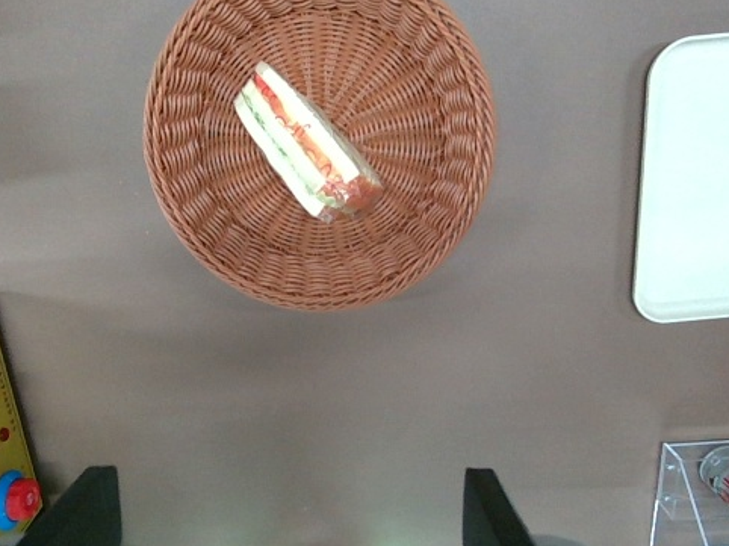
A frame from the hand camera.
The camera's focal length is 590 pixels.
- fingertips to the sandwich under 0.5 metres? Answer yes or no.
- Yes
